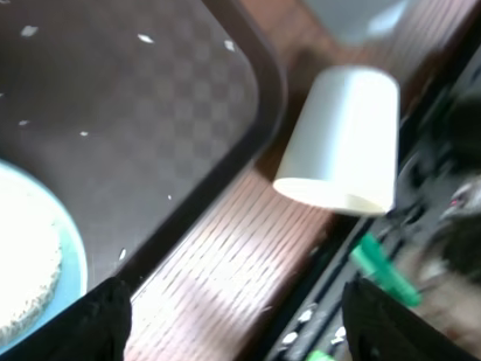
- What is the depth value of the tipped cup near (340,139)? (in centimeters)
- 22.3 cm.
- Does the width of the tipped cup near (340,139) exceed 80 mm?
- No.
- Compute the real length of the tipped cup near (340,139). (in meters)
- 0.103 m.
